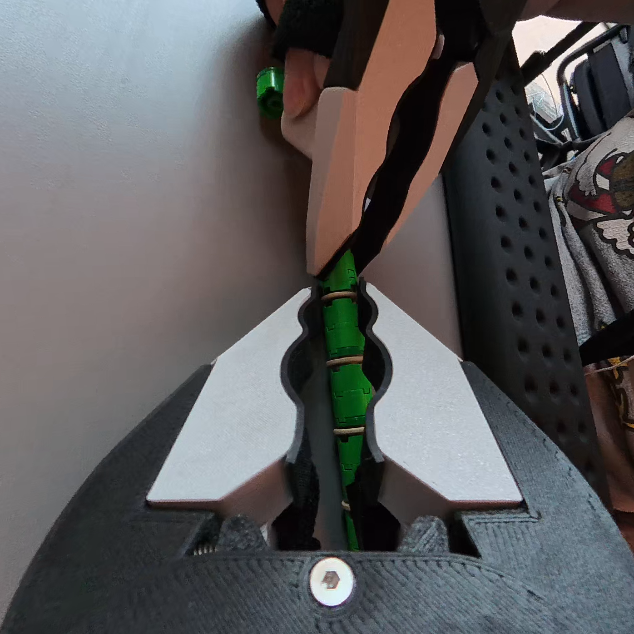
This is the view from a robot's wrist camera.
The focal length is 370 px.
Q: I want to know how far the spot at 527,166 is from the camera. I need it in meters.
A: The spot at 527,166 sits about 0.256 meters away.
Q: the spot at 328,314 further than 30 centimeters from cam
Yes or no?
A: no
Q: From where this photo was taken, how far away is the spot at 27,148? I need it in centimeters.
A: Depth: 12.1 centimeters.
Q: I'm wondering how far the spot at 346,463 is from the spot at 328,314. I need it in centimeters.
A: They're about 5.8 centimeters apart.
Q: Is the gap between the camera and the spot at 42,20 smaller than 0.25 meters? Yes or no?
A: yes
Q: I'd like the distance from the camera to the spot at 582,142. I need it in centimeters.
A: Looks like 152.8 centimeters.
